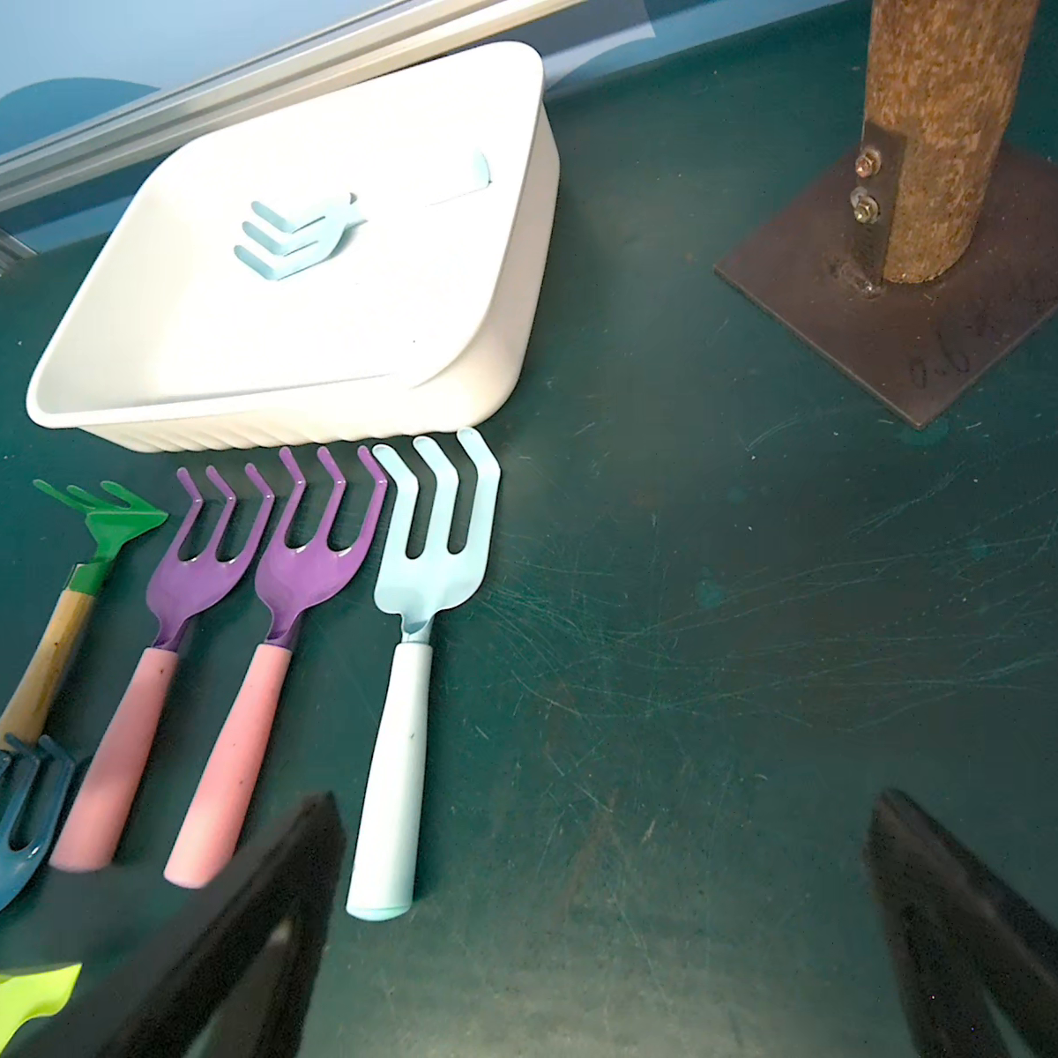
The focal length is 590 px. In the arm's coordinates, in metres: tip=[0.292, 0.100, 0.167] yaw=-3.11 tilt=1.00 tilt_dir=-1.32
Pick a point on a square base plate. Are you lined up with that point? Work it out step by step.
Square base plate: at (1025, 301)
Going straight down, the gripper lands at: (721, 852)
Gap right in the image ≈ 0.164 m
Gap up in the image ≈ 0.212 m
Image right, in the arm's axes = (cos(yaw), sin(yaw)) = (cos(-3.11), sin(-3.11)) = (-1.000, -0.032)
Image up, in the arm's axes = (-sin(yaw), cos(yaw)) = (0.032, -1.000)
Move = gap right × image right + gap up × image up = 0.164 × (-1.000, -0.032) + 0.212 × (0.032, -1.000) = (-0.157, -0.217) m
New position = tip + move = (0.292, 0.100) + (-0.157, -0.217) = (0.135, -0.117) m
Length of the move = √((-0.157)² + (-0.217)²) = 0.268 m
Lined up (within 0.02 m)? 0.268 ≥ 0.02, so no
